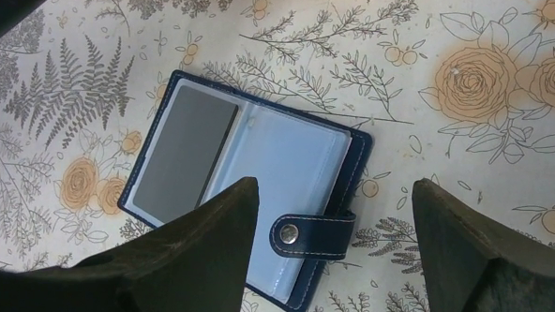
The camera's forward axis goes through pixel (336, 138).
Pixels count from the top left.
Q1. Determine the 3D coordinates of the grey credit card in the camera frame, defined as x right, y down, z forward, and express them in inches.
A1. [-3.4, -0.6, 10.3]

